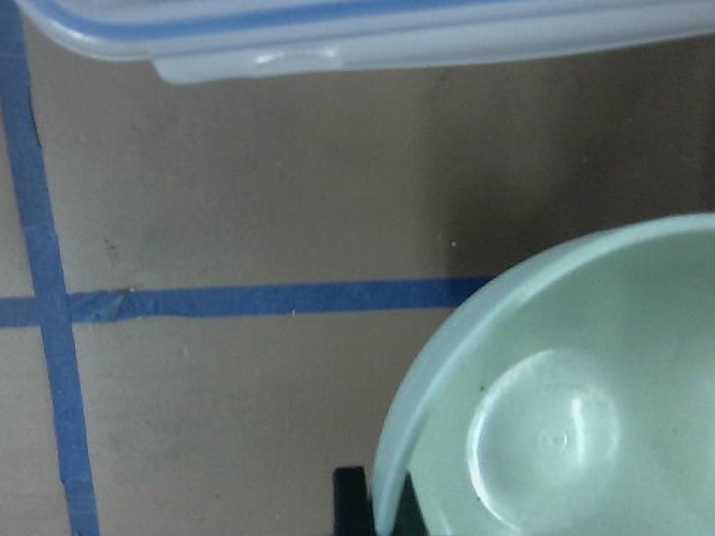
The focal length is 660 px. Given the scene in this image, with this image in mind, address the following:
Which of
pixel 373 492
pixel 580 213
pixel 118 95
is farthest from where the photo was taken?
pixel 580 213

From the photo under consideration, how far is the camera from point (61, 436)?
21.7 centimetres

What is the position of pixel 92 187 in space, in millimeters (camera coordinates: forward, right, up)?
(195, -80, 24)

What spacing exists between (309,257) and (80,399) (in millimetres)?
90

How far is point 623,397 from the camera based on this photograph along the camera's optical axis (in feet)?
0.668

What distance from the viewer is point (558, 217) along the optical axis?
210 millimetres

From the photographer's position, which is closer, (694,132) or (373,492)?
(373,492)

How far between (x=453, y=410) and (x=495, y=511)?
36mm

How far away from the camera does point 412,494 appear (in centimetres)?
14.5

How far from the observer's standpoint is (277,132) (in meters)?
0.195

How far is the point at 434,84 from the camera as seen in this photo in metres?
0.195

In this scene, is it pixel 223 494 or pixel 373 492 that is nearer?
pixel 373 492

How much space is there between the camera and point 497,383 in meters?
0.201

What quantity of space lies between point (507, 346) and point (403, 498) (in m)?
0.069

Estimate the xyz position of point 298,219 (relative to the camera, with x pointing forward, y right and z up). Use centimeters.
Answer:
(20.3, -1.8, 1.5)

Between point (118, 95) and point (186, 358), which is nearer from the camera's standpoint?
point (118, 95)

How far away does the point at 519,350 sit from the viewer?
0.199 meters

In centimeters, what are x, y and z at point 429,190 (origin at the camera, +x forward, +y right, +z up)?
(20.4, 2.2, 2.4)

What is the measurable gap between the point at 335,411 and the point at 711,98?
15.2 cm

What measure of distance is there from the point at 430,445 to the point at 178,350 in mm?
86

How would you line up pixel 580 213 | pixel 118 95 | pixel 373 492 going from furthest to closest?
1. pixel 580 213
2. pixel 118 95
3. pixel 373 492

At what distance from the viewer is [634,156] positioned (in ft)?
0.679

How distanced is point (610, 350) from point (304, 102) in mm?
117
